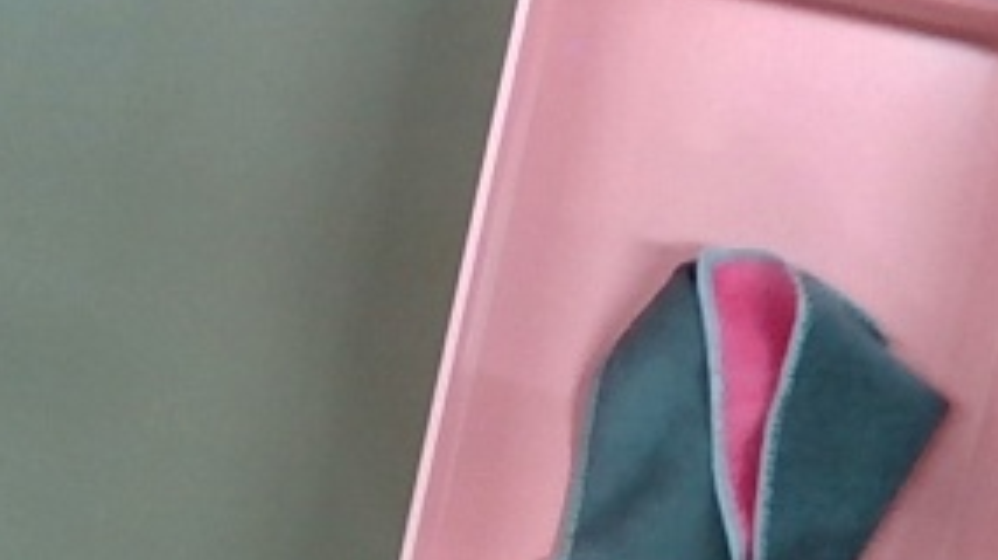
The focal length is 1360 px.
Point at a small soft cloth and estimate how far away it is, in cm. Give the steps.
Location: (761, 428)
Edge pixels: (601, 379), (863, 547)
Size in pixels = sqrt((863 - 601)**2 + (547 - 379)**2) = 311 px
Real size ~ 13.2 cm
Depth = focal length * real size / size in pixels = 1360 * 13.2 / 311 = 57.7 cm
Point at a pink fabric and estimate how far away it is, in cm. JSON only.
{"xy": [751, 288], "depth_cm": 55.9}
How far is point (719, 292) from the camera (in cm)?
56.1
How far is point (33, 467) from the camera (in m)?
0.593
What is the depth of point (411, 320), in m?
0.586
